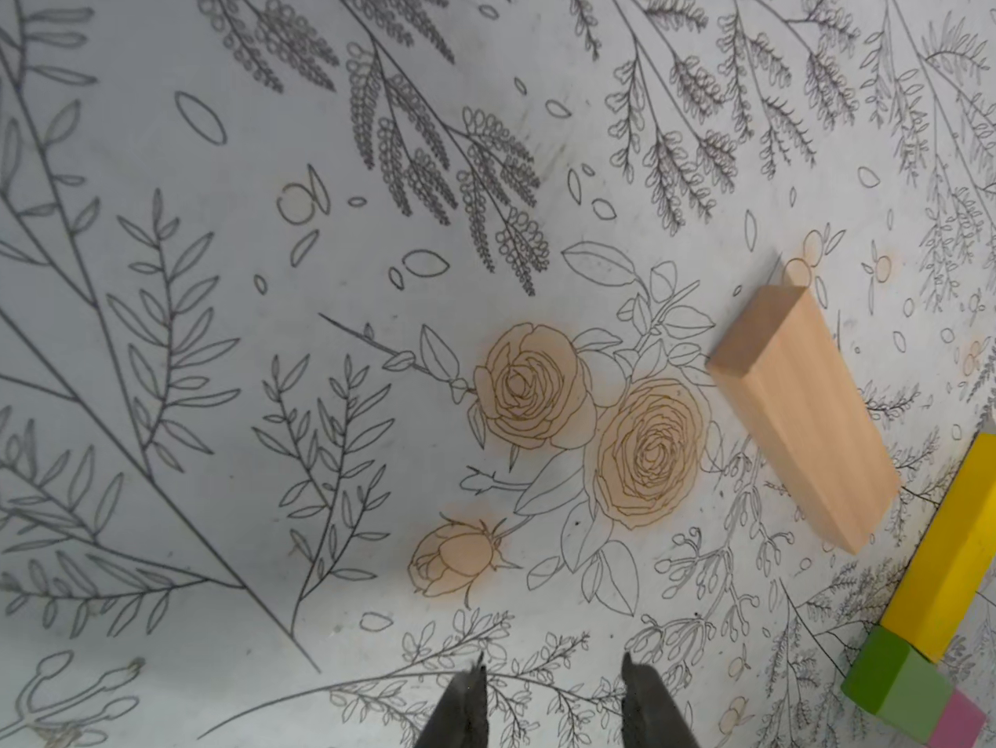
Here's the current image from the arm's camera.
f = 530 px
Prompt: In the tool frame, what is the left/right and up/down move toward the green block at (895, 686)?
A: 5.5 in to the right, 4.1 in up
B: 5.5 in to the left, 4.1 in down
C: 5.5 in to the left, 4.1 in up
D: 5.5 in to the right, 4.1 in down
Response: D

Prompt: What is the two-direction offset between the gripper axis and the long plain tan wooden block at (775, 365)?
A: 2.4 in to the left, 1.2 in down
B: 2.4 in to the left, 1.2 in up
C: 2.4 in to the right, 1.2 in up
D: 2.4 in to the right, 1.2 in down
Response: C

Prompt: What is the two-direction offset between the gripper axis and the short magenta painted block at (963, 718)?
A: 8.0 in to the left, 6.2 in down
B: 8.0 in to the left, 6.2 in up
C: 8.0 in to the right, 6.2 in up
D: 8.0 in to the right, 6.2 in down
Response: D

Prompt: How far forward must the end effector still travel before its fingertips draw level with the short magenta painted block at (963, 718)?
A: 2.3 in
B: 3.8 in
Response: B

